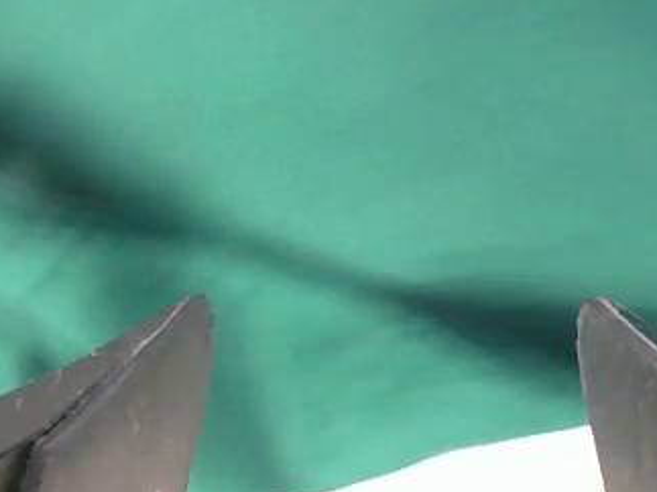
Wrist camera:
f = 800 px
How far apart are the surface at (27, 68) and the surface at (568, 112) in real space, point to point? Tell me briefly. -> 0.179 m
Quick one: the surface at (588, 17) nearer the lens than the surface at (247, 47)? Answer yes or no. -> yes
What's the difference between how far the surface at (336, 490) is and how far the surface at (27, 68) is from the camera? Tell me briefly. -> I'd say 0.091 m.
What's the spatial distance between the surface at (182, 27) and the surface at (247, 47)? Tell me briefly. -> I'd say 0.021 m.
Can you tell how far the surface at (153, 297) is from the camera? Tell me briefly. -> 0.299 m, roughly.
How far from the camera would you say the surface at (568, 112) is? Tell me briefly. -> 0.218 m or so.
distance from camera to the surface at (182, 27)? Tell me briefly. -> 0.246 m.
